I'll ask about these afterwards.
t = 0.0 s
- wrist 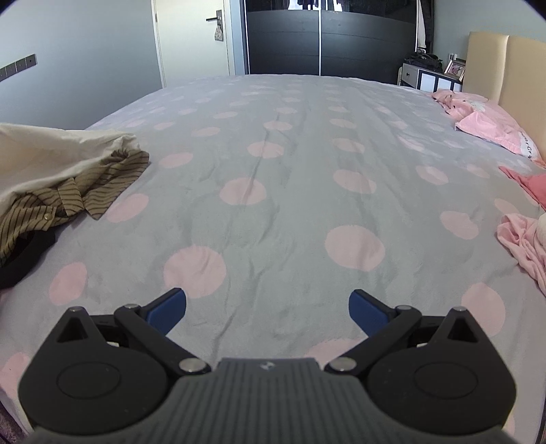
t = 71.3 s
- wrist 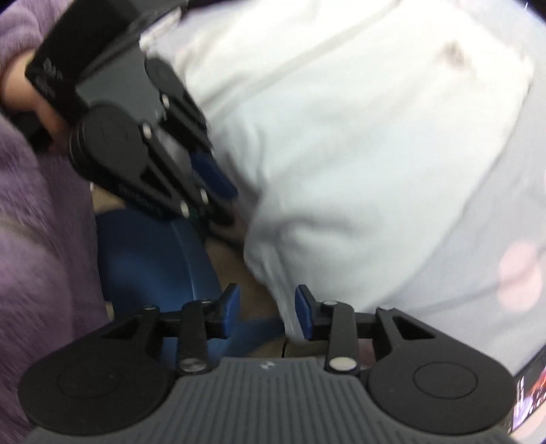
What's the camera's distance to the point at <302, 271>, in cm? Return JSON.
{"value_cm": 18.5}

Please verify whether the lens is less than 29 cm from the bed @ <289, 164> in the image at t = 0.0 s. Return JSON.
{"value": false}

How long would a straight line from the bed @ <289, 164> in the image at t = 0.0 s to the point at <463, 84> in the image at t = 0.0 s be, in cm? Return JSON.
{"value_cm": 163.6}

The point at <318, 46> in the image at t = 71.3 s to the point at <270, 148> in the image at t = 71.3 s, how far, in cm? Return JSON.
{"value_cm": 15.5}

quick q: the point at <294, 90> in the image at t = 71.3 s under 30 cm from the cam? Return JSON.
{"value": true}

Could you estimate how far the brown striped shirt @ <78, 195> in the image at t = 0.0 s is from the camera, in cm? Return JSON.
{"value_cm": 33.7}

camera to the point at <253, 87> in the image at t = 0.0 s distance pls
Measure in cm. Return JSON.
{"value_cm": 100.5}

